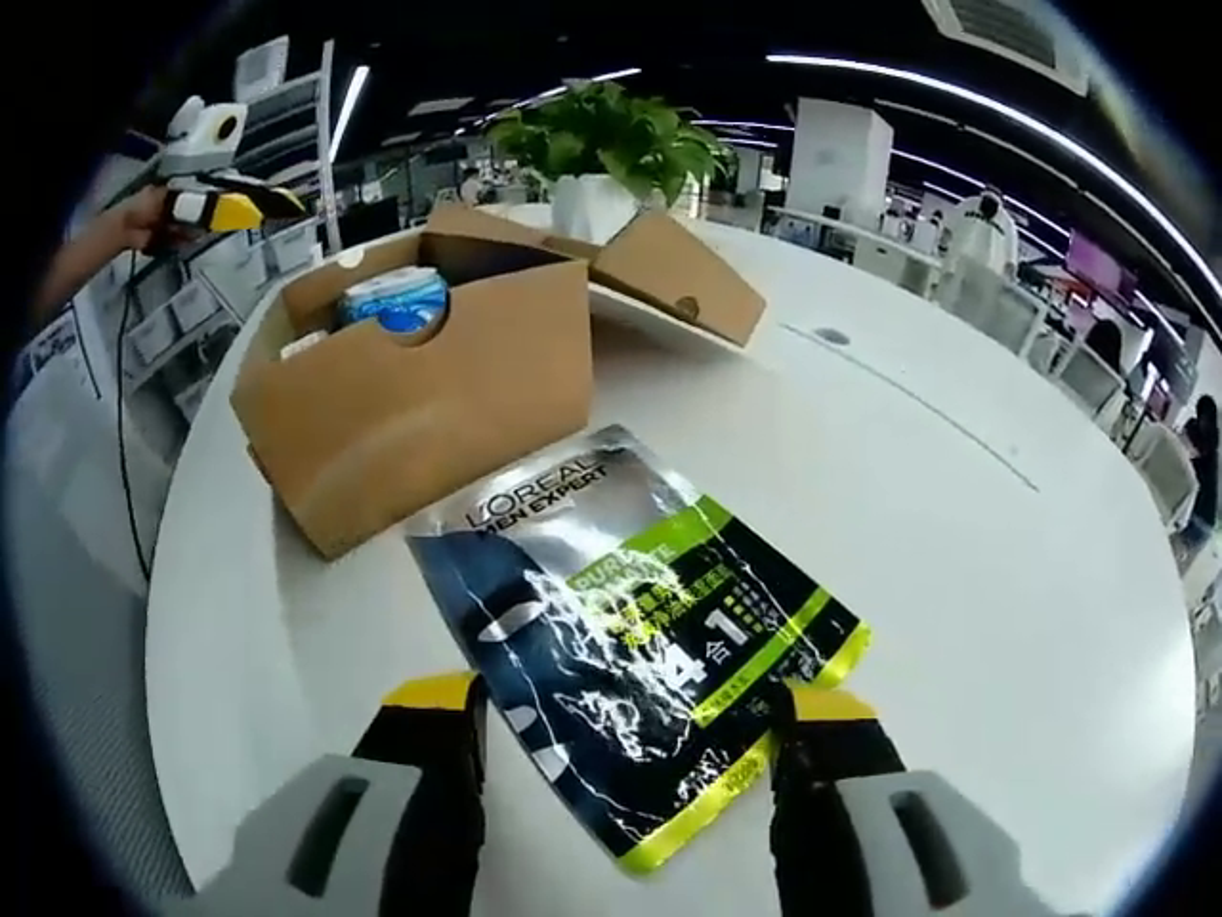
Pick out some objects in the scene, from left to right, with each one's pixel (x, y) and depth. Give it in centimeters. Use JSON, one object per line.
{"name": "brown cardboard box", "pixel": [363, 428], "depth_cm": 12.6}
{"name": "blue plastic package", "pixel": [407, 300], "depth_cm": 22.4}
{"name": "face mask packet", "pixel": [636, 639], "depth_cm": 12.8}
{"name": "brown cardboard box", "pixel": [655, 260], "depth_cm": 16.5}

